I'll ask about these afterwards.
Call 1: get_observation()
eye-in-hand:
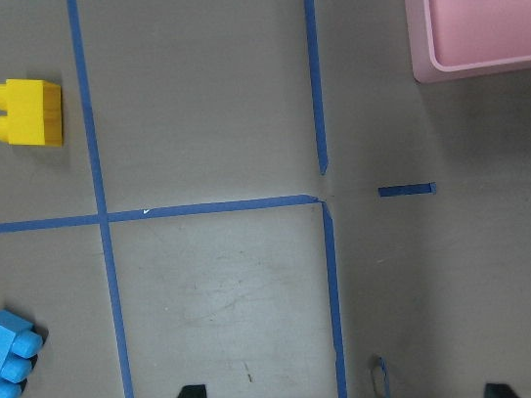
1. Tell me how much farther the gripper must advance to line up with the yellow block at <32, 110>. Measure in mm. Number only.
299
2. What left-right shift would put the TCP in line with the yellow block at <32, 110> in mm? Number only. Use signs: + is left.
290
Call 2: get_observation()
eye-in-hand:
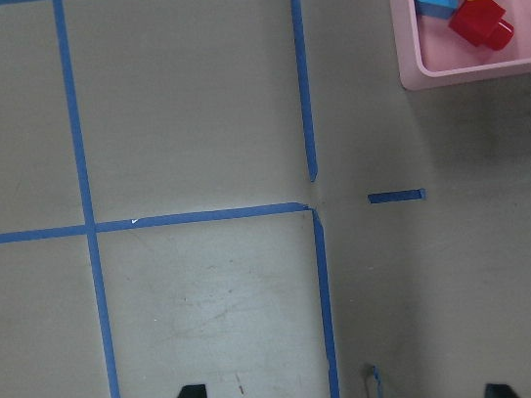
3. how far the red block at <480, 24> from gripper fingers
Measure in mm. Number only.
407
